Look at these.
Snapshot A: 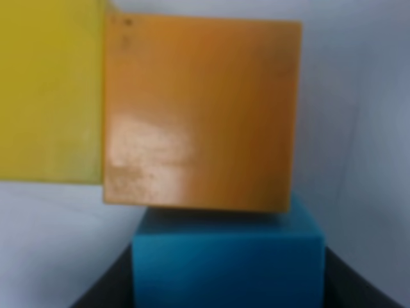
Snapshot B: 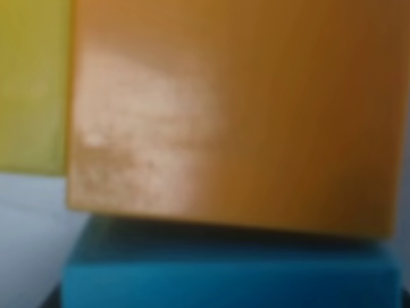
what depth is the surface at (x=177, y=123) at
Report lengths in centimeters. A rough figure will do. Approximately 9 centimetres.
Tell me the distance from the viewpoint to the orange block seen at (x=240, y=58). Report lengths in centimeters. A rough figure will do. Approximately 9 centimetres.
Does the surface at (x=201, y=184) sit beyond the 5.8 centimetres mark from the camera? Yes.
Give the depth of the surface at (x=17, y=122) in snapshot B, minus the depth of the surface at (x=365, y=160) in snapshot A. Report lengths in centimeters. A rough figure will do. -3 centimetres.
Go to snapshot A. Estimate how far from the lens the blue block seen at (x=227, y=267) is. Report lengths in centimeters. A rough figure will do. Approximately 9 centimetres.
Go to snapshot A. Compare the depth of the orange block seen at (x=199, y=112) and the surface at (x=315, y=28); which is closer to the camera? The orange block seen at (x=199, y=112).
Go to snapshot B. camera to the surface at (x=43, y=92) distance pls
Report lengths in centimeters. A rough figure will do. Approximately 9 centimetres.
